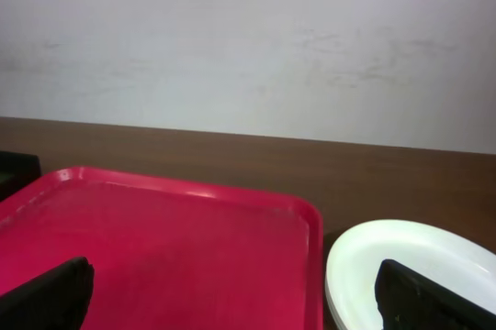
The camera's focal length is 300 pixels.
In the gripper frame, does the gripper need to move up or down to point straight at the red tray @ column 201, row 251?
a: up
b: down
b
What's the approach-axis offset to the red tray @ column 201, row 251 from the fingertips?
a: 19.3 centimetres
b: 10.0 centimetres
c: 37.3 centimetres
a
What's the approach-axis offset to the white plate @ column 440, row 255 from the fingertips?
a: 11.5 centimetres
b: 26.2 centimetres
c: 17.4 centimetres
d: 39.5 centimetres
c
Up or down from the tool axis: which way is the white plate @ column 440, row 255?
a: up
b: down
b
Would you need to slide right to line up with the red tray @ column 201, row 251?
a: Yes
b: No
b
